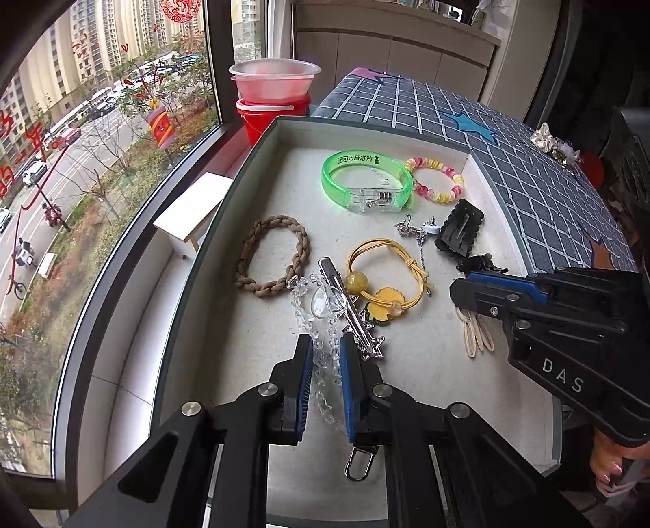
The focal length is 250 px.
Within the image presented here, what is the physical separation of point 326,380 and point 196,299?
0.255ft

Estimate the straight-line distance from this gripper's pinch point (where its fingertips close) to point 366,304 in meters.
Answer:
0.03

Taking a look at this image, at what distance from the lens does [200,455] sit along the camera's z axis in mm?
53

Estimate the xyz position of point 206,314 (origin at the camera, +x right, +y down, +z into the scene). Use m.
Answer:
(-0.065, 0.019, 0.123)

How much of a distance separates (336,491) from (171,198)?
0.94 m

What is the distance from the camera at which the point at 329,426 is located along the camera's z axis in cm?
10.8

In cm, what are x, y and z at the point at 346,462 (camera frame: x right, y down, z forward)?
(0.9, 9.0, 9.9)

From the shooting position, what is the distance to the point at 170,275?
767mm

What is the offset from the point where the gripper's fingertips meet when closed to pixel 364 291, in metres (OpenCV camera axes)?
(0.021, -0.027, 0.010)

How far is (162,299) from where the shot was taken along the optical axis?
2.352 ft

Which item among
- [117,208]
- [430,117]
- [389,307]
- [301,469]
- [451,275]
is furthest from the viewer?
[117,208]

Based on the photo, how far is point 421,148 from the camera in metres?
0.22

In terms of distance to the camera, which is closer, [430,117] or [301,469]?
[301,469]

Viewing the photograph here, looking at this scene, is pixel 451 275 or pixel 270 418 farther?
pixel 451 275

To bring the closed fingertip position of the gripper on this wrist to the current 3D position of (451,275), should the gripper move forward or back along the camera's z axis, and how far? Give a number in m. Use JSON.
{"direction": "forward", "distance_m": 0.028}

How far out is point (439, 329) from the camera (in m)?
0.14

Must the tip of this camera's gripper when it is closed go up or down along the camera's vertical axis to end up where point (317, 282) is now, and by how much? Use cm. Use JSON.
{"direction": "up", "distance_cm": 3.2}

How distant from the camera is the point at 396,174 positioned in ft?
0.67

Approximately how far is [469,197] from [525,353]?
18.6 cm

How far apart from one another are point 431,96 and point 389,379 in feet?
1.84

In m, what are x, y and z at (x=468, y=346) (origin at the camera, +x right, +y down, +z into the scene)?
(0.086, 0.042, 0.132)

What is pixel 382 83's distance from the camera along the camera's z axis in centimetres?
42.0

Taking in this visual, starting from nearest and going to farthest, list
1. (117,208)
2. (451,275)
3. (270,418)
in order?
(270,418) < (451,275) < (117,208)

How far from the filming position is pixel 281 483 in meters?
0.09

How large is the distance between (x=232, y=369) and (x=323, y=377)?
4.8 centimetres

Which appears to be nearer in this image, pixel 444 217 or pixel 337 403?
pixel 337 403

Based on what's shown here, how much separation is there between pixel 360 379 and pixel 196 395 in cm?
8.6
